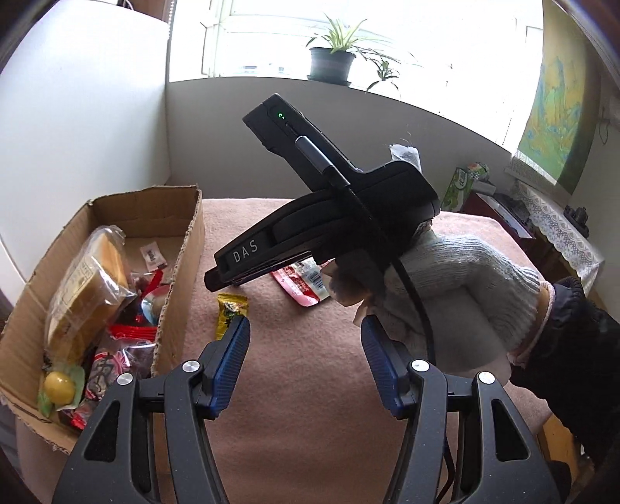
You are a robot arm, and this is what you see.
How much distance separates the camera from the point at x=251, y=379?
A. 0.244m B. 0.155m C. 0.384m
B
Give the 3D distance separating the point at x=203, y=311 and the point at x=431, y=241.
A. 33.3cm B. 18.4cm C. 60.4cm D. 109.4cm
B
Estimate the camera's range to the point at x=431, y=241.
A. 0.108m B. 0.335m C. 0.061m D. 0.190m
A
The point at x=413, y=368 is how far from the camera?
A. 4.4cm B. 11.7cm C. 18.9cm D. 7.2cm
D
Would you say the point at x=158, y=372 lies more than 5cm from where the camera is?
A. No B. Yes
B
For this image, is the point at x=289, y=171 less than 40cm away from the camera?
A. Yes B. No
B
